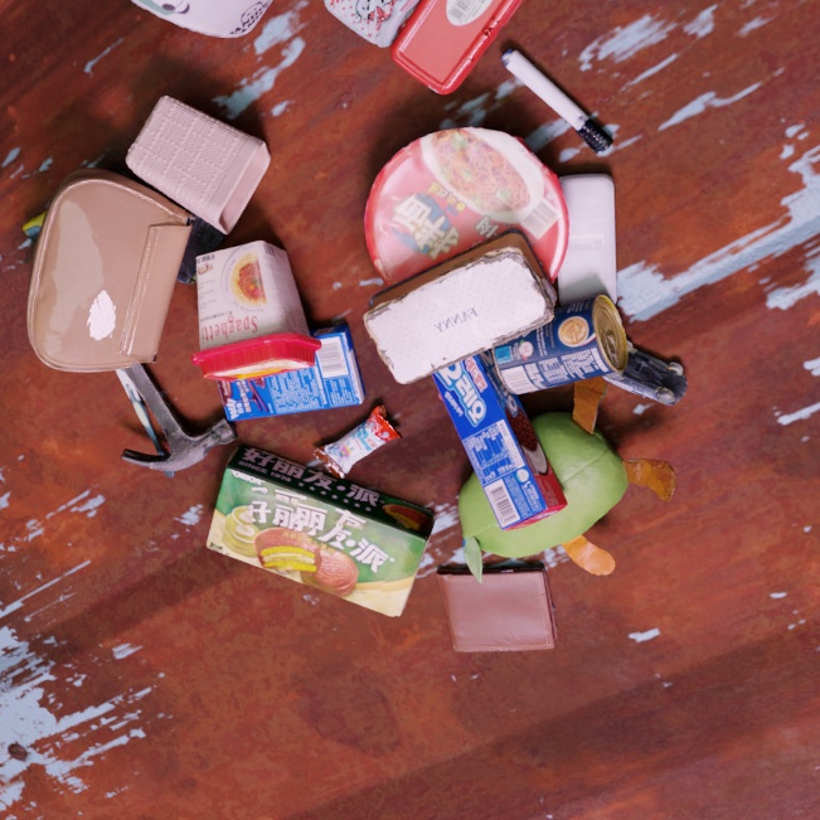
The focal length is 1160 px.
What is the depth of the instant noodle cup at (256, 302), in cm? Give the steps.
Opposite edges: (256, 241), (256, 377)
Physical size ≈ 13.8 cm
Apparent size = 377 − 241 = 136 px
Distance from the camera = focal length × physical size ÷ apparent size = 1160 × 13.8 ÷ 136 = 117.7 cm
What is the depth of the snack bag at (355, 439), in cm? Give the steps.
Opposite edges: (317, 460), (386, 411)
Physical size ≈ 9.2 cm
Apparent size = √((386 − 317)² + (460 − 411)²) = 85 px
Distance from the camera = focal length × physical size ÷ apparent size = 1160 × 9.2 ÷ 85 = 125.6 cm
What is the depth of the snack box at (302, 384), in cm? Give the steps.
Opposite edges: (218, 391), (357, 360)
Physical size ≈ 15.4 cm
Apparent size = √((357 − 218)² + (391 − 360)²) = 142 px
Distance from the camera = focal length × physical size ÷ apparent size = 1160 × 15.4 ÷ 142 = 125.8 cm
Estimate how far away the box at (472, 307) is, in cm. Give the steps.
Opposite edges: (377, 351), (543, 271)
Physical size ≈ 17.3 cm
Apparent size = √((543 − 377)² + (351 − 271)²) = 184 px
Distance from the camera = focal length × physical size ÷ apparent size = 1160 × 17.3 ÷ 184 = 109.1 cm
